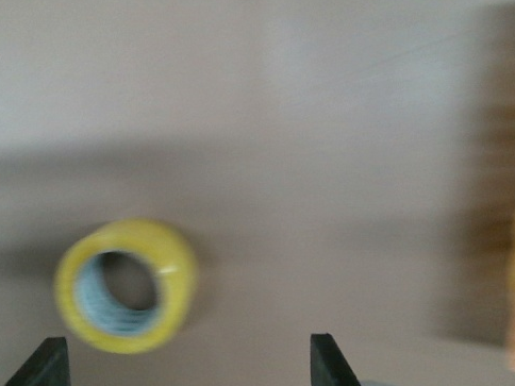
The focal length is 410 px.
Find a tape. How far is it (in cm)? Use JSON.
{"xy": [113, 328], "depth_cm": 34.2}
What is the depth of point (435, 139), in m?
0.337
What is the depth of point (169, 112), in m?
0.360
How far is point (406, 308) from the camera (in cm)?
36.3
